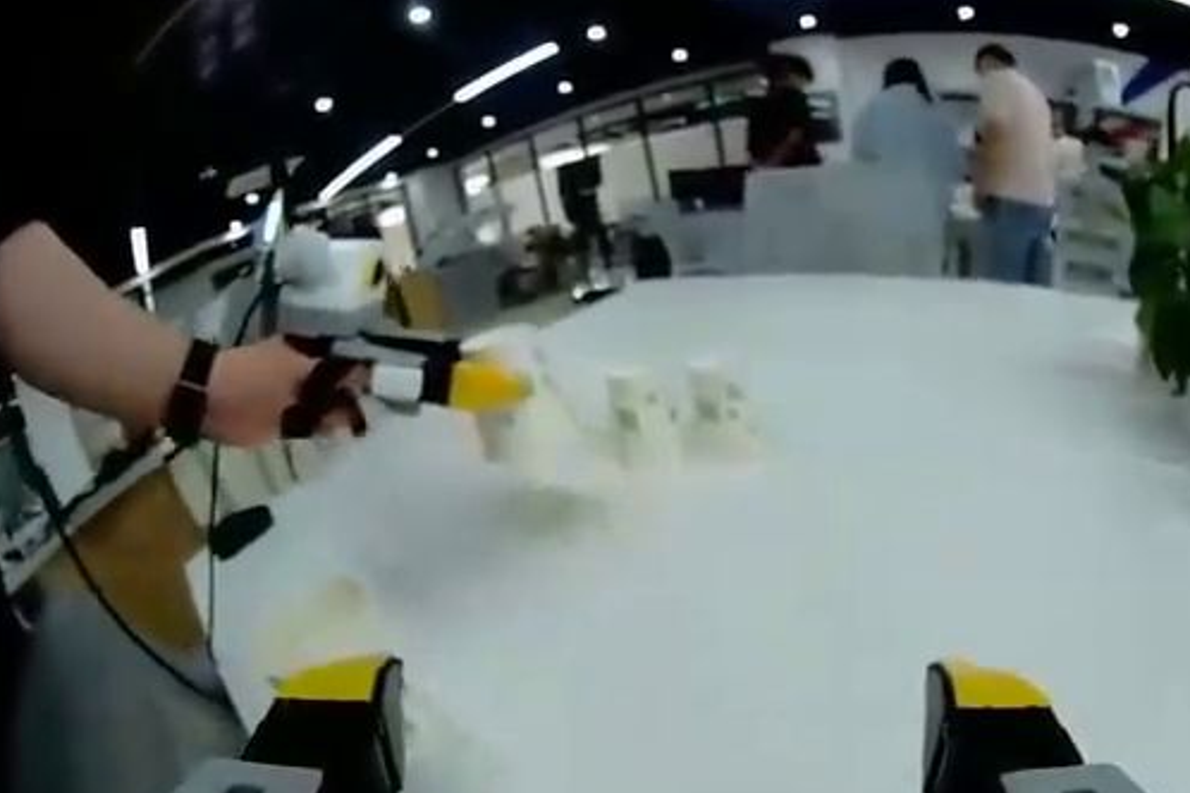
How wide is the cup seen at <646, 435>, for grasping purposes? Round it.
6 cm wide.
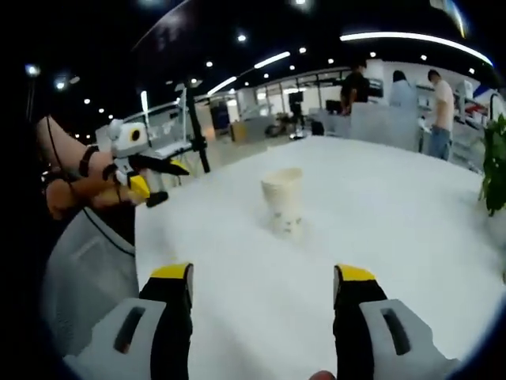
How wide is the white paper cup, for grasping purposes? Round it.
6 cm wide.
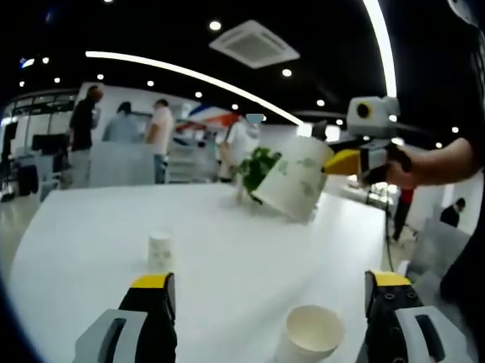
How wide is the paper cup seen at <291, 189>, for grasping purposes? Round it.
6 cm wide.
